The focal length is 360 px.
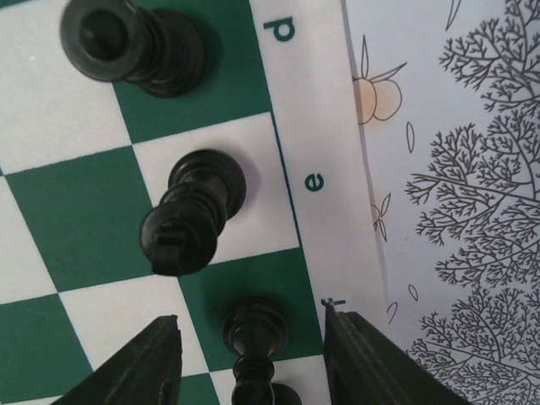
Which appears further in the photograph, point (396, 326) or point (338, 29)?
point (396, 326)

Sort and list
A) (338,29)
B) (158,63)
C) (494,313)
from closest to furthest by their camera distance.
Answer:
(158,63)
(338,29)
(494,313)

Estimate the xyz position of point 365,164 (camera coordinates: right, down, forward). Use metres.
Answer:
(0.025, -0.010, 0.095)

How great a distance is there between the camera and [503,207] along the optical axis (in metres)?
0.099

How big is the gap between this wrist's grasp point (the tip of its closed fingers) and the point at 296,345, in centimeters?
2.1

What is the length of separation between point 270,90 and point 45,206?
6.8cm

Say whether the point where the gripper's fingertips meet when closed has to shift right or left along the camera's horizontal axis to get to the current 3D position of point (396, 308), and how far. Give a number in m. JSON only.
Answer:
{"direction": "right", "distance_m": 0.040}

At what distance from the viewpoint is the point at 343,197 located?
9.6cm

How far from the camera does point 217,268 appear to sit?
0.102 metres

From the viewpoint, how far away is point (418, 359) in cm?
11.4

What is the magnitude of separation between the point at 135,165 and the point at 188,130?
17 mm

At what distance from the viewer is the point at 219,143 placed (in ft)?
0.302

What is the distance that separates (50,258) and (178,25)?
0.242 feet

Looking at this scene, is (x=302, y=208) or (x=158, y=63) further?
(x=302, y=208)

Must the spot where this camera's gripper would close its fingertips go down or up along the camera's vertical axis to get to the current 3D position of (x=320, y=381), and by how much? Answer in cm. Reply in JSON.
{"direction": "down", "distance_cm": 2.2}

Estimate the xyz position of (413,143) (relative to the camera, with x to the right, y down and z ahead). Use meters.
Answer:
(0.036, -0.015, 0.093)

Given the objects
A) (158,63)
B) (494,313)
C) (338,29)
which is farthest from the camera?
(494,313)

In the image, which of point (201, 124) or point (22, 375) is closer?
point (201, 124)

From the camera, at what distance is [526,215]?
3.92 inches

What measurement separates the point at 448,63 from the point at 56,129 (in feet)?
0.323

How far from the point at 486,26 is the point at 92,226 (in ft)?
0.364

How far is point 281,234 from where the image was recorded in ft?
0.326

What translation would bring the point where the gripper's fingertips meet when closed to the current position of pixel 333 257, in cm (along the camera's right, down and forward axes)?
(2.0, -1.9, 0.7)

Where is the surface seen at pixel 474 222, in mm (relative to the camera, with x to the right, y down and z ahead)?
(55, 5, 100)

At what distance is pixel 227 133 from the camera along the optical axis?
9.1cm

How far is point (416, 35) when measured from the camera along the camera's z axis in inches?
3.38
